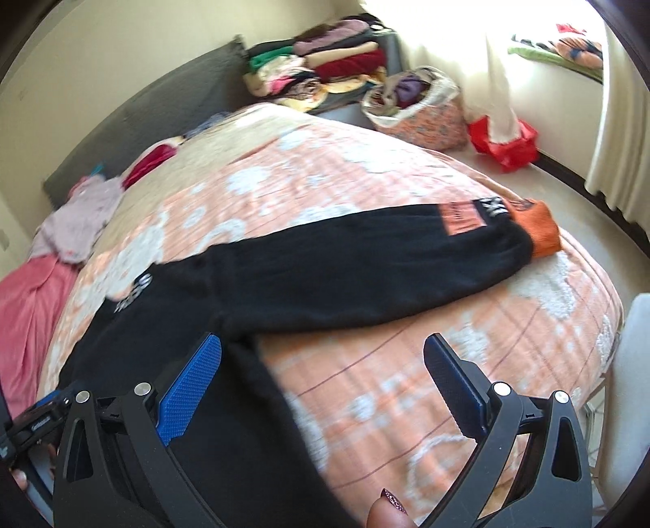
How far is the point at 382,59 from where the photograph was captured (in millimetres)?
1191

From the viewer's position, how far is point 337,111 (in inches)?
53.13

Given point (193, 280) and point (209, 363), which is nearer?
point (209, 363)

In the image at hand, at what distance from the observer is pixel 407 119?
1088 mm

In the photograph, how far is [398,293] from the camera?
0.192m

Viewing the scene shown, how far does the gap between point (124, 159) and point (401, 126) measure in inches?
79.29

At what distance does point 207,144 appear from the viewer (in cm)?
92.6

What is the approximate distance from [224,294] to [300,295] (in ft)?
0.283

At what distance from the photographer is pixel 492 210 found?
0.208 metres

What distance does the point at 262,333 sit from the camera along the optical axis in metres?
0.203

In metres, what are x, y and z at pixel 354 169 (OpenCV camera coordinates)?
(0.048, -0.147, 0.356)

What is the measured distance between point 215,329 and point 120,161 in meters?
2.116

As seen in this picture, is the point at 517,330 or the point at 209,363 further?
the point at 517,330

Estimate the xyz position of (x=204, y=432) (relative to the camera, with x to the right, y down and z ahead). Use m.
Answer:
(-0.095, 0.134, 0.151)

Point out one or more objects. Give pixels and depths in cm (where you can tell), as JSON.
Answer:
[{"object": "full cloth basket", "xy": [419, 106], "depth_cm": 102.4}, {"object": "red bag", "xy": [504, 142], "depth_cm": 87.9}, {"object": "orange cuff", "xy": [536, 228]}]

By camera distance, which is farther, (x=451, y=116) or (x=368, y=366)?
(x=451, y=116)

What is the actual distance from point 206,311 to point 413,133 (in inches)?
52.62

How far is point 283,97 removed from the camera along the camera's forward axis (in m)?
1.281
